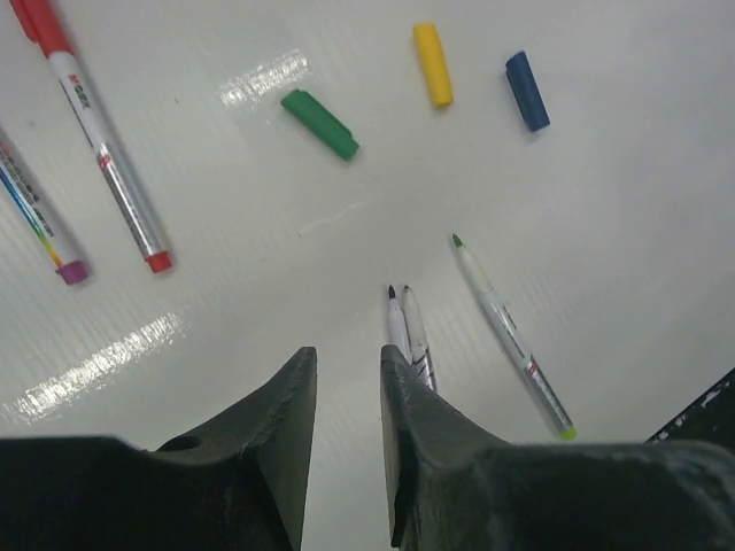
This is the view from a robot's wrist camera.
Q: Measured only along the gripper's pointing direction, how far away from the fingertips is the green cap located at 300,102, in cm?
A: Still 12.2 cm.
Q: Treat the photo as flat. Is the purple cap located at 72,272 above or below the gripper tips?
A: The purple cap located at 72,272 appears above the gripper tips in the photo.
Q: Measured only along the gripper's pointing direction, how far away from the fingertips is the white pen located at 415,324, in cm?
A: Still 5.8 cm.
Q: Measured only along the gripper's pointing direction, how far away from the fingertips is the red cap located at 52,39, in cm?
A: Still 11.9 cm.
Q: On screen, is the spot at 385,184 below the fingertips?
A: No.
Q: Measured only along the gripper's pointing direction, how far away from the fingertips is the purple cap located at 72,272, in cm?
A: Still 4.9 cm.
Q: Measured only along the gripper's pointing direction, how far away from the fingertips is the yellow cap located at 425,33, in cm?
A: Still 16.4 cm.
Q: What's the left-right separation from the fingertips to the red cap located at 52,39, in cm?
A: From here, 12.6 cm left.
